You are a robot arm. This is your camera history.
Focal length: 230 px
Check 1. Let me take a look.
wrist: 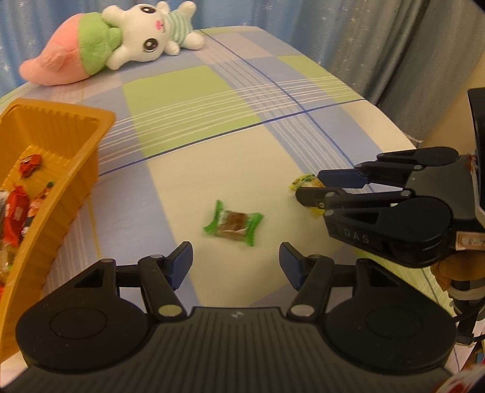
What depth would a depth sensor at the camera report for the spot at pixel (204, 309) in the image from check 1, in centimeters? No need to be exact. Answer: approx. 6 centimetres
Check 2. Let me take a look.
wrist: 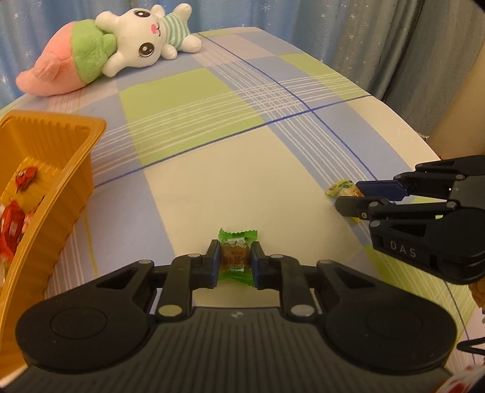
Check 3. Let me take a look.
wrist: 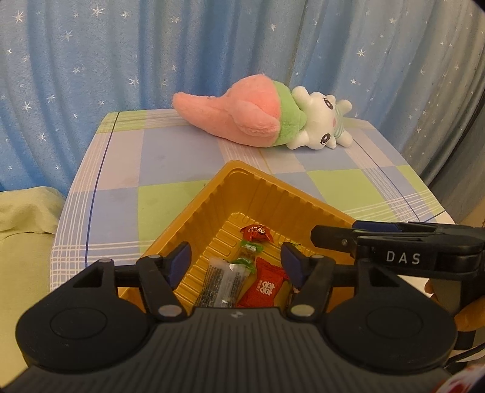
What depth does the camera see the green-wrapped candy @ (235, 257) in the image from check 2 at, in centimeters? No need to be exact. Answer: approx. 14 centimetres
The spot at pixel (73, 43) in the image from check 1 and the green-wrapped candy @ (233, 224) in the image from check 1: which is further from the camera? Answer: the spot at pixel (73, 43) in the image from check 1
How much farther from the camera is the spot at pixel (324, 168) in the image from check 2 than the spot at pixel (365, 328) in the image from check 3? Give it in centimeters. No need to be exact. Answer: 17 centimetres
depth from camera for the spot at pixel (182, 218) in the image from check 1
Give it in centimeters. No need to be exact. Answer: approx. 19 centimetres
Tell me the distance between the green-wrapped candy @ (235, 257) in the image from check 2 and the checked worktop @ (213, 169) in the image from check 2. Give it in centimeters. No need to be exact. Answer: approx. 10 centimetres
